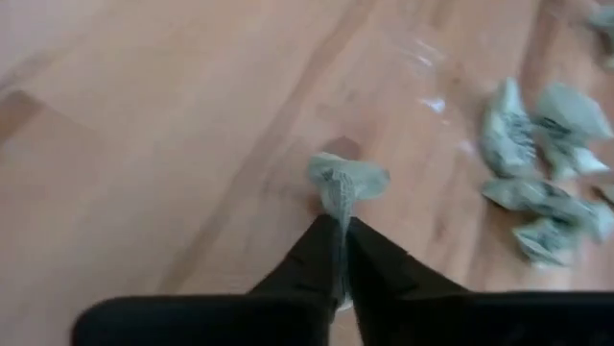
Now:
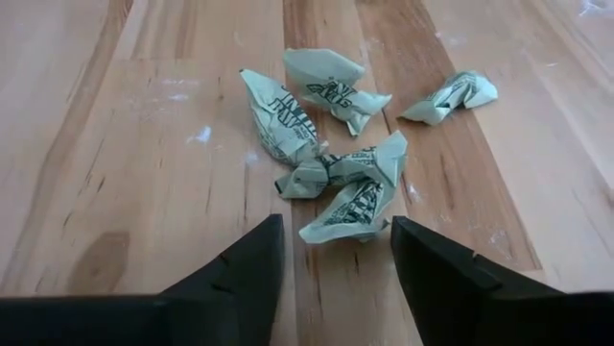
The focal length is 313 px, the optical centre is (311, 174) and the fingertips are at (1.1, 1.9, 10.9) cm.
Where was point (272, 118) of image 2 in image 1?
[505, 129]
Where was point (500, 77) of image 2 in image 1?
out of view
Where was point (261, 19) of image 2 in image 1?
[508, 30]
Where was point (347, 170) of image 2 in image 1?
[568, 209]
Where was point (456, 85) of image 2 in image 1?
out of view
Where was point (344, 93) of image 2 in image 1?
[575, 143]
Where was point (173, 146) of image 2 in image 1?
[410, 99]
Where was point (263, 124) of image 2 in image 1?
[495, 128]
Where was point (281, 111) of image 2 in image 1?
[515, 126]
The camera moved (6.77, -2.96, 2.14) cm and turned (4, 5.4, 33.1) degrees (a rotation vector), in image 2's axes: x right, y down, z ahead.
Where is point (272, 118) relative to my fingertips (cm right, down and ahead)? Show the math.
Match in image 1: (505, 129)
Lens distortion: small
Corrected for the turn = (505, 129) rotated by (-4, -5.4, -33.1) degrees = (419, 67)
Disparity in x = 419 - 272 = 147 px
Pixels from centre = 419 - 311 = 108 px
Depth = (focal length * move right - pixels from centre * move ahead) / disparity = (313 * 6.77 - 108 * 2.14) / 147 = (2119.01 - 231.12) / 147 = 1887.89 / 147 = 12.8 cm
Right of the camera = (x - centre x) * depth / focal length = (272 - 311) * 12.8 / 313 = -1.6 cm
Down from the camera = (y - centre y) * depth / focal length = (118 - 174) * 12.8 / 313 = -2.3 cm
Offset = (right, down, depth) - fingertips = (-1.6, -2.3, 12.8) - (1.1, 1.9, 10.9) = (-2.7, -4.2, 1.9) cm
Between the fingers? no
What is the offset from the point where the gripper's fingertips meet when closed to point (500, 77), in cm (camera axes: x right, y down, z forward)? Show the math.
Match in image 1: out of view, so can't triangulate
Depth by eye ≈ 15.9 cm
Right of the camera = (x - centre x) * depth / focal length = (500 - 311) * 15.9 / 313 = 9.6 cm
Down from the camera = (y - centre y) * depth / focal length = (77 - 174) * 15.9 / 313 = -4.9 cm
Offset = (right, down, depth) - fingertips = (9.6, -4.9, 15.9) - (1.1, 1.9, 10.9) = (8.5, -6.8, 5.0) cm
Between the fingers? no
